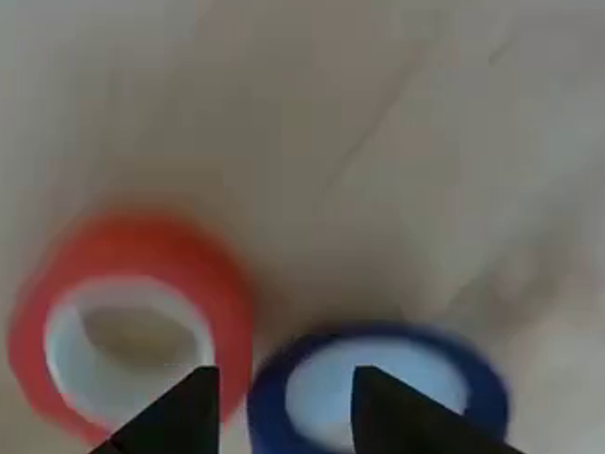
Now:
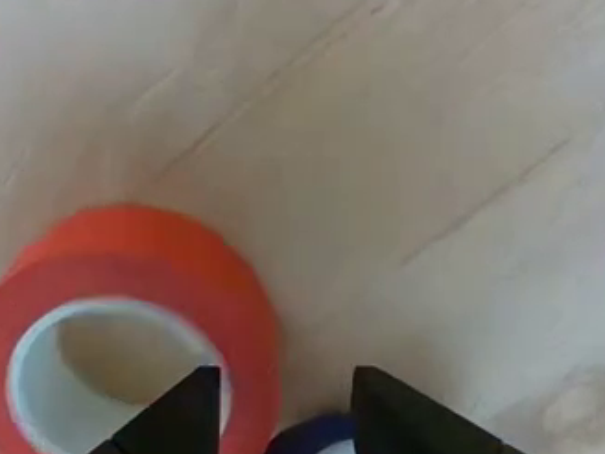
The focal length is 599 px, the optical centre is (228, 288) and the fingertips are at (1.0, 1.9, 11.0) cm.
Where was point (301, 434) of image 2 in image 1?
[283, 358]
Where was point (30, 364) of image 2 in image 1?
[62, 349]
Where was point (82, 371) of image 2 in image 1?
[104, 347]
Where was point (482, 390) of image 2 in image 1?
[436, 281]
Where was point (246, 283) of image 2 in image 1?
[218, 261]
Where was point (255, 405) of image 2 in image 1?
[239, 351]
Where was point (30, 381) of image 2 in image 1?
[64, 362]
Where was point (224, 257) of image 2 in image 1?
[197, 248]
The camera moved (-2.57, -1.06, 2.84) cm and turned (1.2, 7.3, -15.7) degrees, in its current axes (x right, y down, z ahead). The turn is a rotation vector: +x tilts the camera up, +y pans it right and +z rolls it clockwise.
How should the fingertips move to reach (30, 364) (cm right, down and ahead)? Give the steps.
Same point in image 1: (62, 349)
Lens distortion: small
Without the rotation = (62, 349) rotated by (-1.2, -7.3, 15.7) degrees = (-36, 304)
Parallax in x = -36 − 30 = -66 px
Pixels from centre = -36 − 228 = -264 px
Depth = (focal length × move right − pixels from centre × move ahead) ÷ parallax = (599 × (-2.57) − (-264) × 2.84) ÷ (-66) = (-1539.43 − (-749.76)) ÷ (-66) = -789.67 ÷ (-66) = 12.0 cm
Right of the camera = (x − centre x) × depth ÷ focal length = (30 − 228) × 12.0 ÷ 599 = -4.0 cm
Down from the camera = (y − centre y) × depth ÷ focal length = (364 − 288) × 12.0 ÷ 599 = 1.5 cm
From the fingertips = (right, down, depth) − fingertips = (-4.0, 1.5, 12.0) − (1.0, 1.9, 11.0) = (-5.0, -0.4, 1.0) cm
Is that point where the fingertips would close? no
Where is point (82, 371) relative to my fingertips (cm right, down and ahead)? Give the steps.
Same point in image 1: (104, 347)
Lens distortion: small
Without the rotation = (104, 347) rotated by (-1.2, -7.3, 15.7) degrees = (9, 314)
Parallax in x = 9 − 82 = -73 px
Pixels from centre = 9 − 228 = -219 px
Depth = (focal length × move right − pixels from centre × move ahead) ÷ parallax = (599 × (-2.57) − (-219) × 2.84) ÷ (-73) = (-1539.43 − (-621.96)) ÷ (-73) = -917.47 ÷ (-73) = 12.6 cm
Right of the camera = (x − centre x) × depth ÷ focal length = (82 − 228) × 12.6 ÷ 599 = -3.1 cm
Down from the camera = (y − centre y) × depth ÷ focal length = (371 − 288) × 12.6 ÷ 599 = 1.7 cm
From the fingertips = (right, down, depth) − fingertips = (-3.1, 1.7, 12.6) − (1.0, 1.9, 11.0) = (-4.1, -0.2, 1.6) cm
Is that point where the fingertips would close? no
